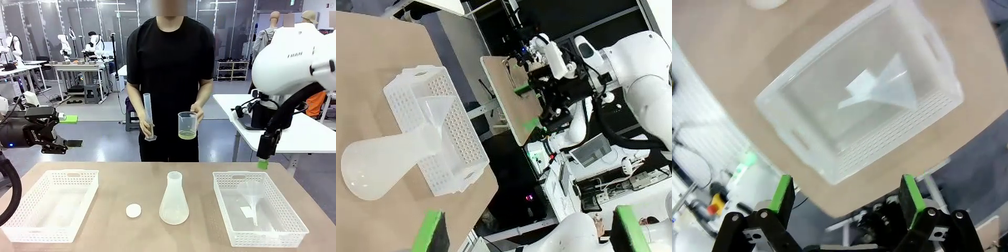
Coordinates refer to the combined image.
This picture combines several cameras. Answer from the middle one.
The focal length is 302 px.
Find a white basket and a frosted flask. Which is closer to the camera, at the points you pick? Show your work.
White basket: pixel (461, 148), depth ≈ 80.2 cm
Frosted flask: pixel (378, 167), depth ≈ 39.8 cm
Depths: 39.8 < 80.2
Closer: frosted flask
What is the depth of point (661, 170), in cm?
436.8
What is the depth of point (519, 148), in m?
1.927
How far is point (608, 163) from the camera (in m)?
3.171
